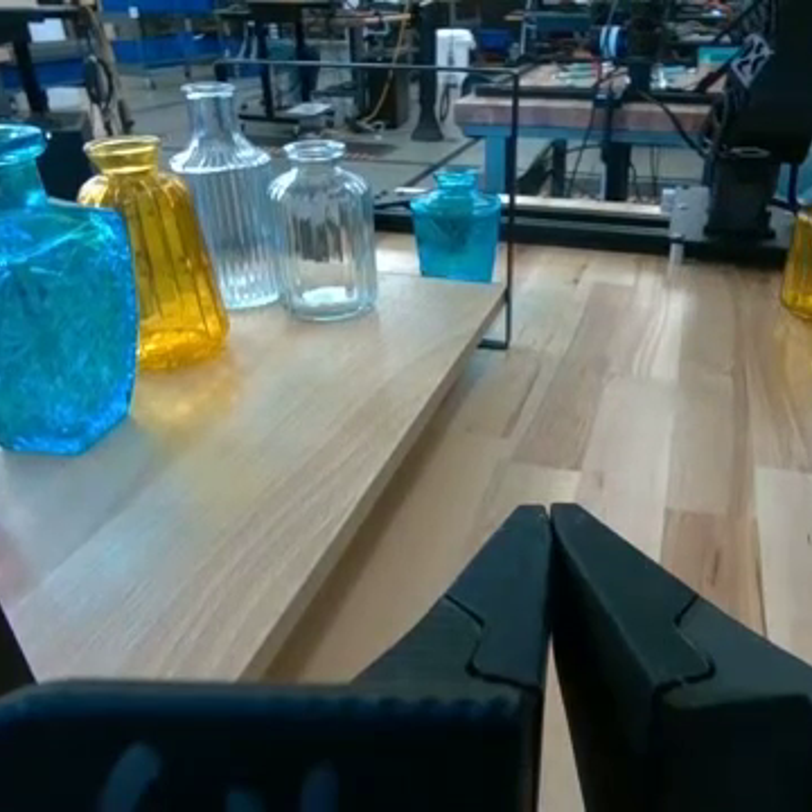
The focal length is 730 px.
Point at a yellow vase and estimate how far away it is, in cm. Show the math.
Position in the image: (138, 190)
Endpoints: (112, 138), (194, 361)
Size in pixels = sqrt((194 - 112)**2 + (361 - 138)**2) = 238 px
Physical size ~ 11.4 cm
Depth = focal length * physical size / size in pixels = 730 * 11.4 / 238 = 35.0 cm
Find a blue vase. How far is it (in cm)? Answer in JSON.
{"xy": [3, 274], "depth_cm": 25.6}
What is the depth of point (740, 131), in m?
0.613
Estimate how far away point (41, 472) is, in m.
0.301
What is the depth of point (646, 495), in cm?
36.5
